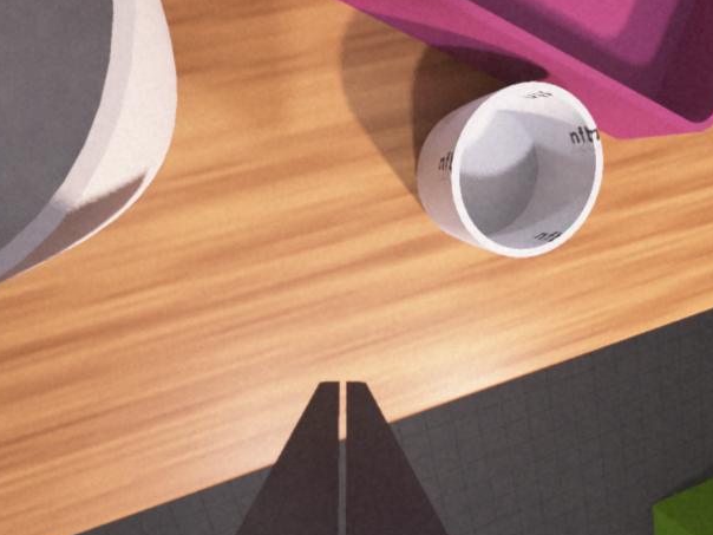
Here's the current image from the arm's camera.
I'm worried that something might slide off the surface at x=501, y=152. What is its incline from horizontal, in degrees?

0

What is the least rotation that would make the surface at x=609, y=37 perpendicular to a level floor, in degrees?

90

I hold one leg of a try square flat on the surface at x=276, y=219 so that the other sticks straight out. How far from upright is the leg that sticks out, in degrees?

0

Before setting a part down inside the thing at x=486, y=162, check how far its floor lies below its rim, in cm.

2.5

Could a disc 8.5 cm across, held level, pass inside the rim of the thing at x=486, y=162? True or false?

false

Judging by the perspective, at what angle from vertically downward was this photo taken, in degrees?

18

